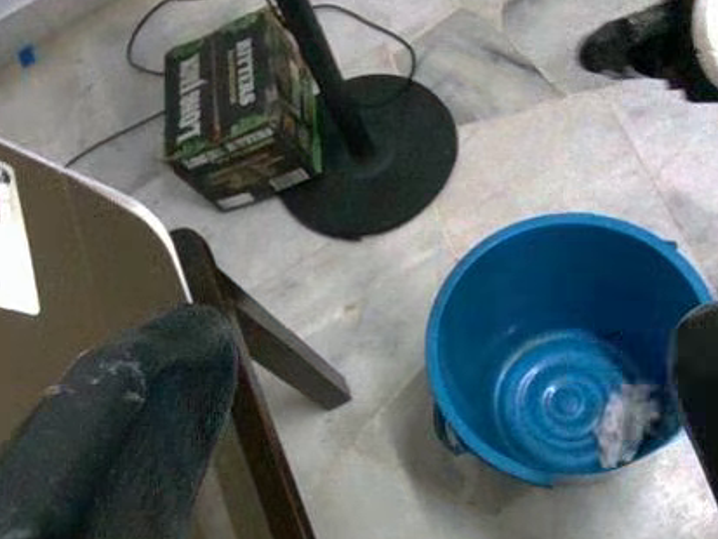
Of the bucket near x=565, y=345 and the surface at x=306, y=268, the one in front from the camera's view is the bucket near x=565, y=345.
